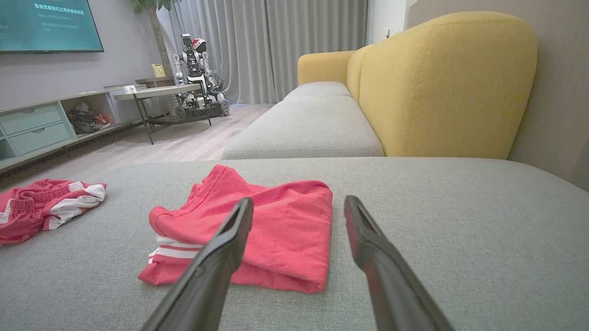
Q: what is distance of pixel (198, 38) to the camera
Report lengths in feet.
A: 10.8 feet.
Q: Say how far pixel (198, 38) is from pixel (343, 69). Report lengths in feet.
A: 7.4 feet.
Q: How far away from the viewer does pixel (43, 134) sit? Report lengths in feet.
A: 5.5 feet.
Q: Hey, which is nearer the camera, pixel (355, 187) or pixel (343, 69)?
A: Pixel (355, 187).
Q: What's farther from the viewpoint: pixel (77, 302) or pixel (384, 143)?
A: Pixel (384, 143).
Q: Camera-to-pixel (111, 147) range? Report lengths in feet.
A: 7.0 feet.
